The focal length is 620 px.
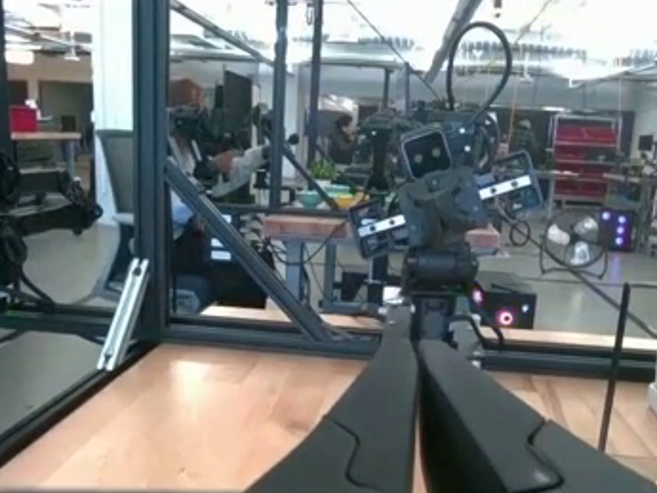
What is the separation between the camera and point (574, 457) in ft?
0.203

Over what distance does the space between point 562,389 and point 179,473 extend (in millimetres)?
436

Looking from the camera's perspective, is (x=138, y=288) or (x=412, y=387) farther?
(x=138, y=288)

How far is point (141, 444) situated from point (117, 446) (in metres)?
0.021

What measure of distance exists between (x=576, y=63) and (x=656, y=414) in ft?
12.441

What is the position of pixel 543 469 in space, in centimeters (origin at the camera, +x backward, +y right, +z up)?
(-6.0, 2.2, -2.2)

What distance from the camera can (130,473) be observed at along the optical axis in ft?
1.603

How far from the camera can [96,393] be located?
648 mm

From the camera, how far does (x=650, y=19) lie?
3.816 meters

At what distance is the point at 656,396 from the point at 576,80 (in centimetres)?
377.2

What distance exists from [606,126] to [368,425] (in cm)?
430.8

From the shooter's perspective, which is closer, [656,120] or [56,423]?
[56,423]

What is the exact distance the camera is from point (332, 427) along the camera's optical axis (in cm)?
7.0

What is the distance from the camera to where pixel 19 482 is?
47.3cm

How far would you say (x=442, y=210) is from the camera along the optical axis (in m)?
0.584

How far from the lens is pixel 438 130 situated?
62.4 cm

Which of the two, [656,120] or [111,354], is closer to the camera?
[111,354]

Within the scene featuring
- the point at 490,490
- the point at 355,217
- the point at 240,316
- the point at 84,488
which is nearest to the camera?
the point at 490,490

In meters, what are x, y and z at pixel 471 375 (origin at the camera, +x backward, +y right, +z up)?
(-0.085, 0.020, -0.018)

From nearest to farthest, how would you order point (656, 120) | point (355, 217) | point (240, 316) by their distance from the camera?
1. point (355, 217)
2. point (240, 316)
3. point (656, 120)

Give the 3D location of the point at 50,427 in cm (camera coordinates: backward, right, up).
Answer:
(-56.4, -25.4, -16.6)

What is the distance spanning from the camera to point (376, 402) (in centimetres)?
7.6

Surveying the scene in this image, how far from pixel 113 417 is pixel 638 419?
20.77 inches
